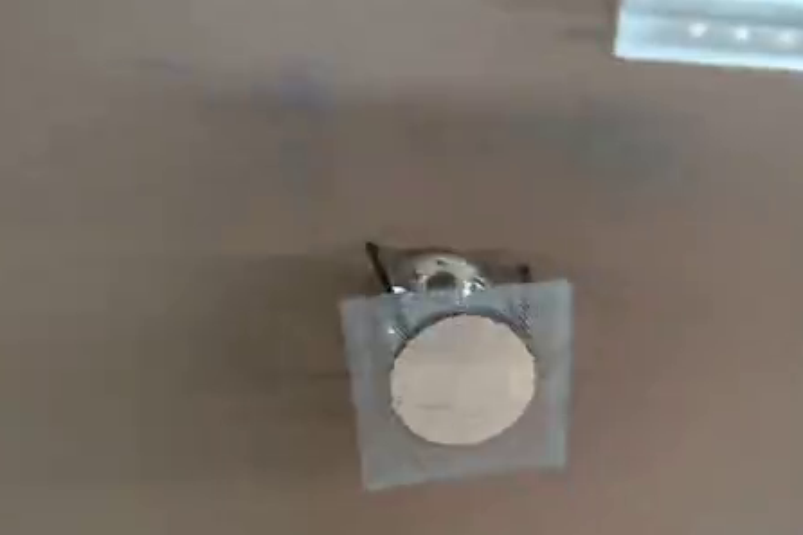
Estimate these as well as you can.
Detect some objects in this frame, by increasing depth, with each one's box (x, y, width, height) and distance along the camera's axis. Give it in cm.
- translucent grey plastic panel: [340, 281, 233, 209]; 38.5 cm
- round white device: [391, 313, 146, 134]; 39.9 cm

